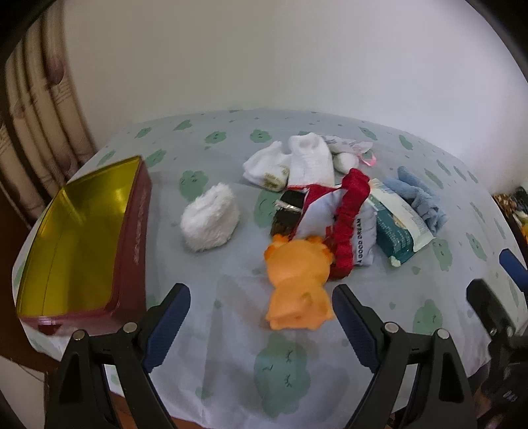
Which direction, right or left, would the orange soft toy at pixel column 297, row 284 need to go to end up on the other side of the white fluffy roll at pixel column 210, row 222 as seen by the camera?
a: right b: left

b

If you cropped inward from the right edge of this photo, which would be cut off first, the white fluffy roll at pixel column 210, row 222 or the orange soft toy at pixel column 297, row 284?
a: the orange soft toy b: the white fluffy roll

a

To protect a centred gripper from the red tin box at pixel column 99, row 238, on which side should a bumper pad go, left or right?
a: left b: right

a

